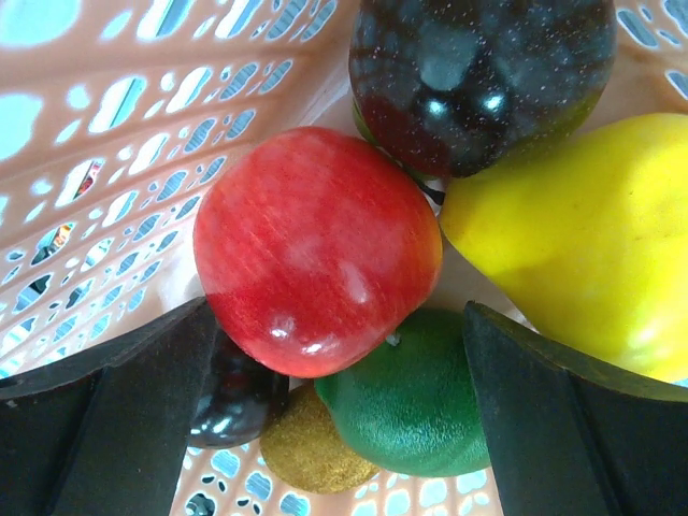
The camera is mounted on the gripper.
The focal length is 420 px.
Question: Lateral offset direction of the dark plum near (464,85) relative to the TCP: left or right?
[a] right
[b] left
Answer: a

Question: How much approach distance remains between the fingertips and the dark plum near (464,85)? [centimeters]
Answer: 0.9 cm

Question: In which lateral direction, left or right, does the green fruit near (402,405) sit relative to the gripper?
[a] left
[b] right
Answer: b

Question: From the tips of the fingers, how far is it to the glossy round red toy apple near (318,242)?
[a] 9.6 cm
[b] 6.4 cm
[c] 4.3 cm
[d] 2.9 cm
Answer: c

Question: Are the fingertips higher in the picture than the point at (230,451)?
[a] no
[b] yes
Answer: b

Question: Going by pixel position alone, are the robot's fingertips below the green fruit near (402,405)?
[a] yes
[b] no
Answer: b

